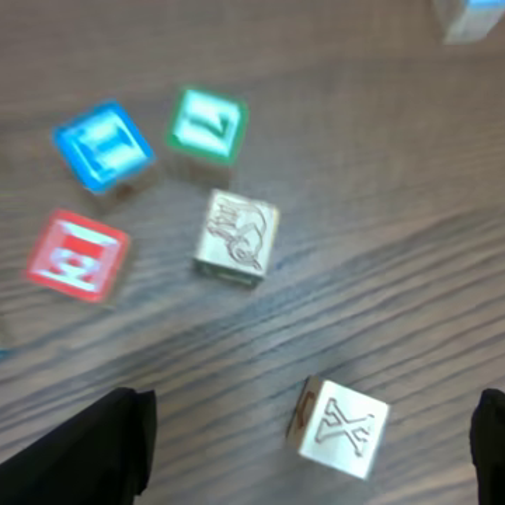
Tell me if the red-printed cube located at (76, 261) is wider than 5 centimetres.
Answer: No
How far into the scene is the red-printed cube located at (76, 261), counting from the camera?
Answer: The depth is 0.176 metres.
